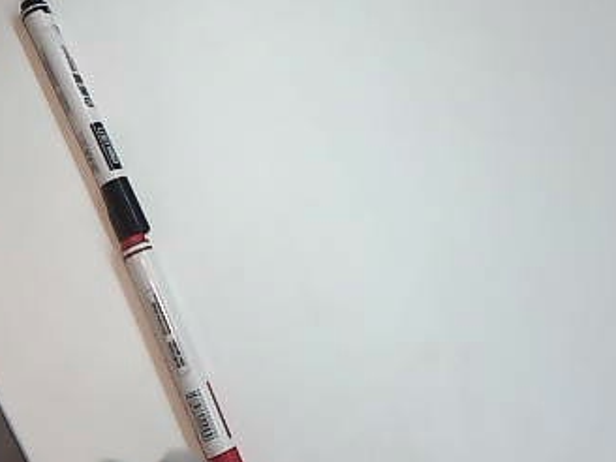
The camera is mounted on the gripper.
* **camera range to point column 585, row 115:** 56.6 centimetres
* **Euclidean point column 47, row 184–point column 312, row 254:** 14.8 centimetres
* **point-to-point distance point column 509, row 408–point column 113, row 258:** 22.9 centimetres
